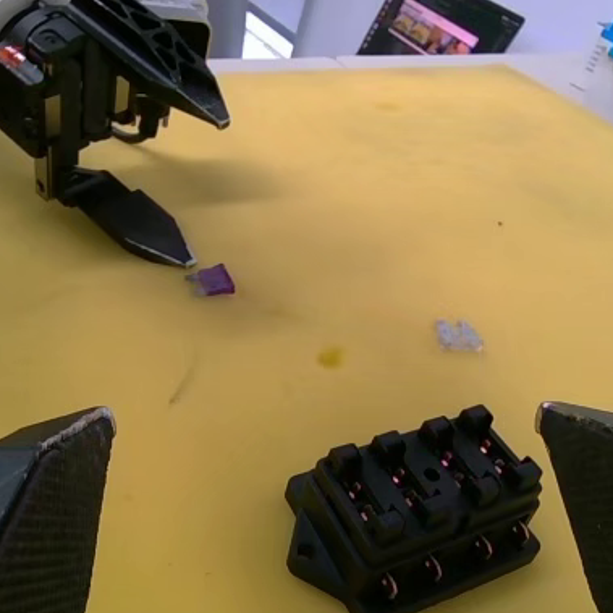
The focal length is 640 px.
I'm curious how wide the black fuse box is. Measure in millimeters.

51 mm

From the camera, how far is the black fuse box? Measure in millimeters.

178 mm

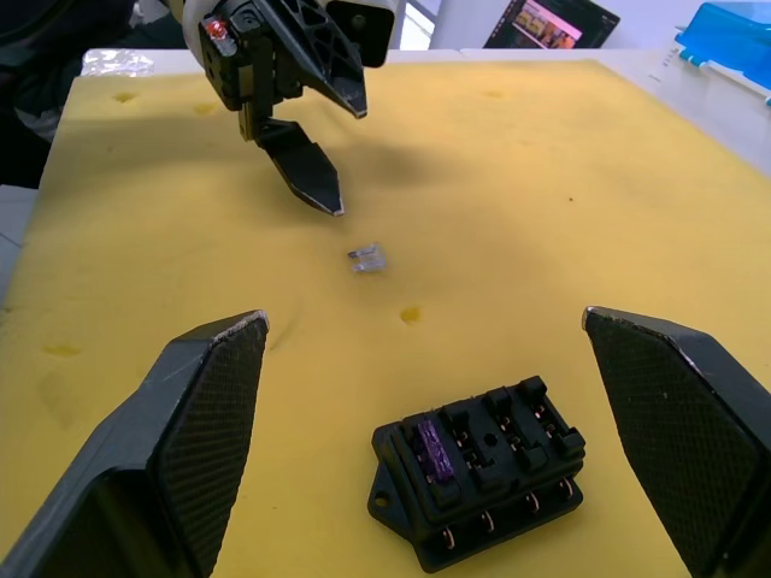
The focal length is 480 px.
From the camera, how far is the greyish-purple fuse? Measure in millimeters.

153 mm

